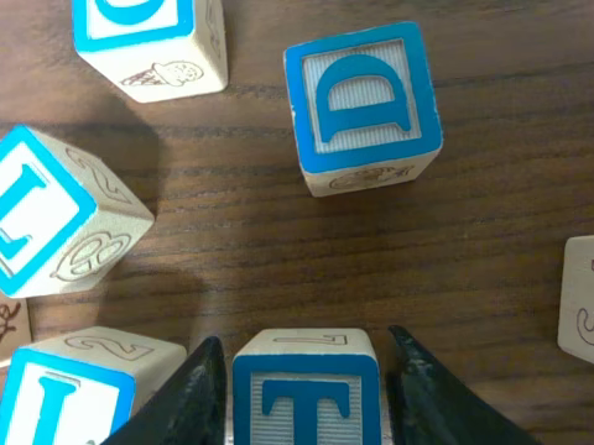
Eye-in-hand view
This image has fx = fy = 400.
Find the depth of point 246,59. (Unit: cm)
12.2 cm.
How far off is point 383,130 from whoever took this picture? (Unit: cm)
8.5 cm.
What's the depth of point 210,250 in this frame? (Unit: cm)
11.7 cm.
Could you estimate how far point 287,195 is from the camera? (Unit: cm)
11.6 cm.
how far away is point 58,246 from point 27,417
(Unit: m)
0.037 m.
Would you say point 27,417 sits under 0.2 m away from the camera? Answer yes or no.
Yes.
